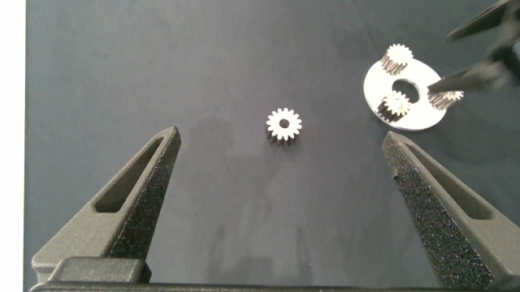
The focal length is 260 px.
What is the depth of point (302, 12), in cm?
49.7
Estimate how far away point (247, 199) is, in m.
0.37
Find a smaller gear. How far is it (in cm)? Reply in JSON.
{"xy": [284, 122], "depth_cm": 38.8}
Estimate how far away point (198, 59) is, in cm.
44.8
